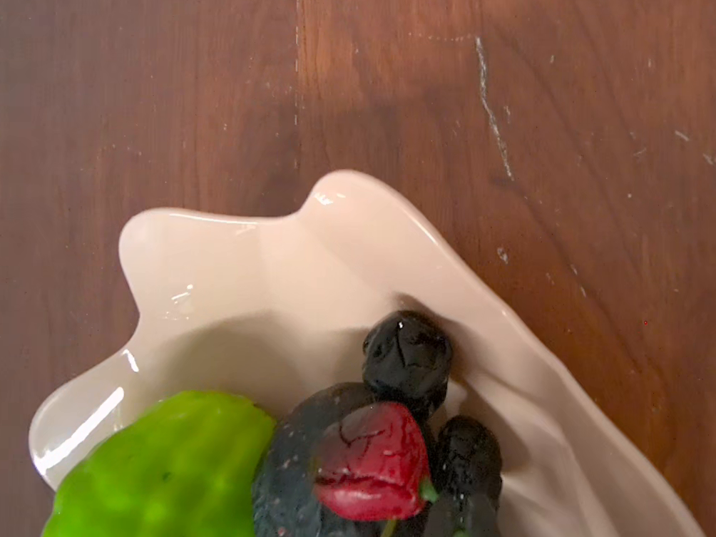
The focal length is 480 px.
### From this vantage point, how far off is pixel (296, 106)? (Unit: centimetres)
Looking through the camera, pixel (296, 106) is about 23 cm away.

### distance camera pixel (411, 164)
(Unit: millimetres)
Seen from the camera, pixel (411, 164) lies at a depth of 189 mm.

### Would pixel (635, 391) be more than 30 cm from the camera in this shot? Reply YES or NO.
NO

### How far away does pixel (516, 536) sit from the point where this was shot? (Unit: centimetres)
Measured from the camera, pixel (516, 536) is 13 cm away.

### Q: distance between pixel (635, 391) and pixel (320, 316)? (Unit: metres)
The estimated distance from pixel (320, 316) to pixel (635, 391) is 0.11 m.

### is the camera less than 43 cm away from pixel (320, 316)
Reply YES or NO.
YES

